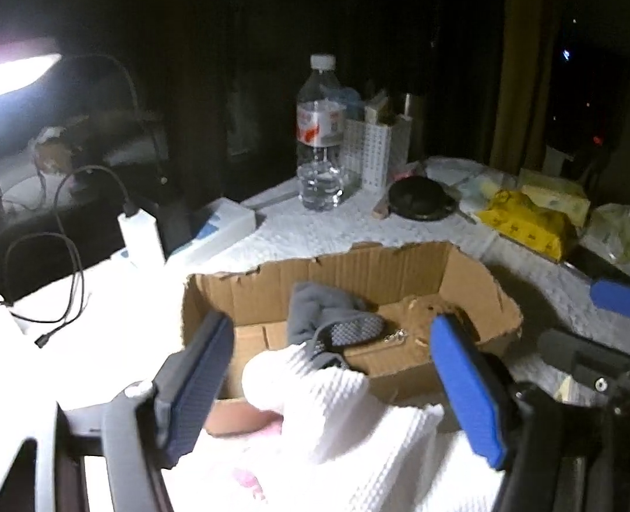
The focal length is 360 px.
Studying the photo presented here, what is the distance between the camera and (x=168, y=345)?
1.019 ft

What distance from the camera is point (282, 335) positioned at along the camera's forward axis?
1.074 feet

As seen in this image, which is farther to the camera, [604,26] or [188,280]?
[604,26]

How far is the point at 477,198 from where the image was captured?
0.54m

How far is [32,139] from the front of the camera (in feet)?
0.88

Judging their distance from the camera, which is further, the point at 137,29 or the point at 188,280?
the point at 137,29

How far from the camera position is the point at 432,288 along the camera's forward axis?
371 mm

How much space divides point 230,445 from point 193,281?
0.14m

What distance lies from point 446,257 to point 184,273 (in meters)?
0.29

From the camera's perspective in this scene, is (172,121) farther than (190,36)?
Yes

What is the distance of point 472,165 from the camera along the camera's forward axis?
57.9 cm

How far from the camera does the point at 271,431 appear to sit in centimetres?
21.9

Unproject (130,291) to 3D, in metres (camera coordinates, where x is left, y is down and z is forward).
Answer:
(0.209, 0.043, 0.364)

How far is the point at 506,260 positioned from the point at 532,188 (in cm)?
14.2

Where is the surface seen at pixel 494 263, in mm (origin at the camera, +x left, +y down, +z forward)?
(-235, 14, 427)

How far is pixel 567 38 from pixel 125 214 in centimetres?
215.6

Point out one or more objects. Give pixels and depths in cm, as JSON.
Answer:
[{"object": "torn cardboard box", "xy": [379, 269], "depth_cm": 34.1}, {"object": "crumpled white towel", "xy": [344, 423], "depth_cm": 18.7}, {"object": "dotted sole", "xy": [356, 329], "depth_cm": 30.7}, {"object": "charger", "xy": [140, 239], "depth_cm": 34.0}]

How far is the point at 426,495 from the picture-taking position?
177mm
